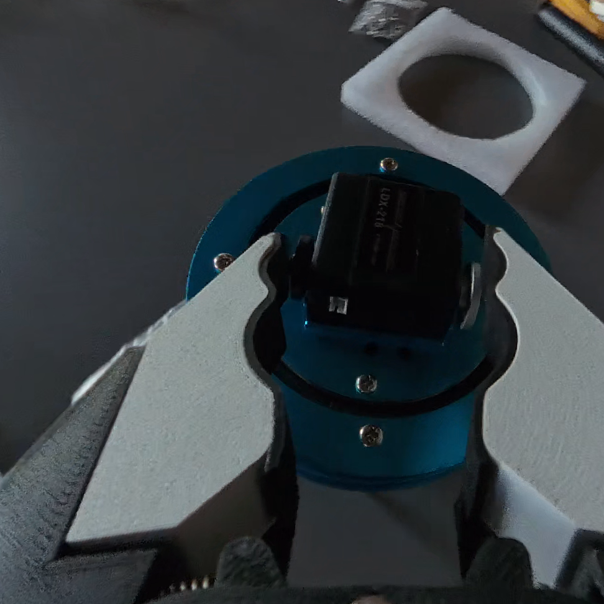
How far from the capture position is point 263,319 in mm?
104

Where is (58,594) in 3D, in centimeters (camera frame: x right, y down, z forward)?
(-2.6, 3.3, 6.4)

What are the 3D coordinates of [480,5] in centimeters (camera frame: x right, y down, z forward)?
(13.9, -22.9, 35.6)

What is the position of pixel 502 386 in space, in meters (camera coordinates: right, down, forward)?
(0.034, 0.014, 0.079)

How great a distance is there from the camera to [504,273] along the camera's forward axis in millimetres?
107

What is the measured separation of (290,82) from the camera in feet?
1.04

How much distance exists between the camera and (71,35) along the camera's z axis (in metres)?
0.34

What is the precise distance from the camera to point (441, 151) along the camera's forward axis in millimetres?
271

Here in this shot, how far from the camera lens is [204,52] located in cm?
33.0

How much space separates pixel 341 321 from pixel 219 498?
7.8 cm

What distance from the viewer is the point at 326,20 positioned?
0.35 metres

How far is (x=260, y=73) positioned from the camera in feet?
1.05

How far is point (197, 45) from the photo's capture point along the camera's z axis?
0.33 m
